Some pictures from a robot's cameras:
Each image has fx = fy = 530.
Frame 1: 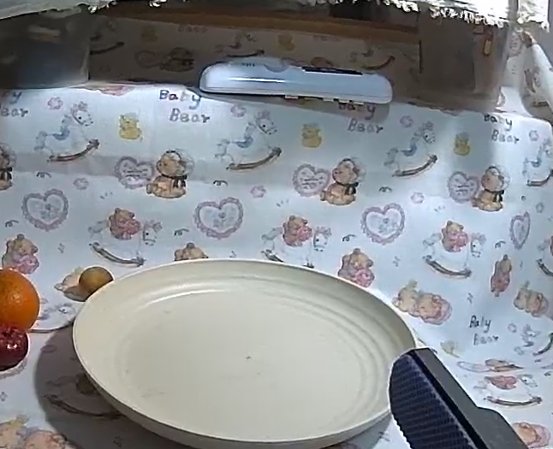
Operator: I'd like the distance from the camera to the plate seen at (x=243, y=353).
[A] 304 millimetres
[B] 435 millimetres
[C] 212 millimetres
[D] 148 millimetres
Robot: [A]
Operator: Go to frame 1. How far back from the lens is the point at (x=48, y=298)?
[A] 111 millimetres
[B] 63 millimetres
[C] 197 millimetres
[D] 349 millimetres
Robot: [D]
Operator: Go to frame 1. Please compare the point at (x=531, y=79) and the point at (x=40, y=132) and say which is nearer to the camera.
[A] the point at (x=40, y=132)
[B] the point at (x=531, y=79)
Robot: [A]
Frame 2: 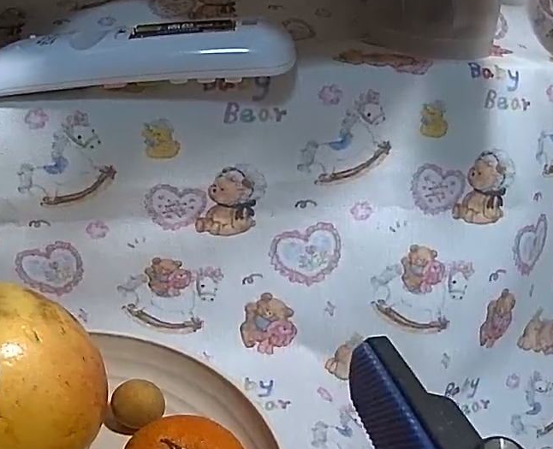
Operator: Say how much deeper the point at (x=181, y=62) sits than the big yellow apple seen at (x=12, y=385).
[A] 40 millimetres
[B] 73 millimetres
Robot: [A]
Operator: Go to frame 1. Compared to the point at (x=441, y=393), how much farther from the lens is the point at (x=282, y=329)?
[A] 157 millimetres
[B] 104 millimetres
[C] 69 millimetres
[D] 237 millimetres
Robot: [D]
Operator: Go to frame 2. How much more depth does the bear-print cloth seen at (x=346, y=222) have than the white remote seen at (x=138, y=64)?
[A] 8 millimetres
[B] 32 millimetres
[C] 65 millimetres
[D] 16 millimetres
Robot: [C]
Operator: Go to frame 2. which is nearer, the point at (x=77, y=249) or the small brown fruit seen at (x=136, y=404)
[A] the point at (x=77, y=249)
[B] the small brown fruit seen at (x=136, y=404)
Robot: [B]
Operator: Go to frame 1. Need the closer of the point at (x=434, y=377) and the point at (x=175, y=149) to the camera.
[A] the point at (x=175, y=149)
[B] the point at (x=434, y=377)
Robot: [B]
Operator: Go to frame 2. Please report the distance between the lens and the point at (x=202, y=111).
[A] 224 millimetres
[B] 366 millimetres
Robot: [A]
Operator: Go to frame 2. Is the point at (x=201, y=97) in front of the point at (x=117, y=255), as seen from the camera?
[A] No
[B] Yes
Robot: [B]
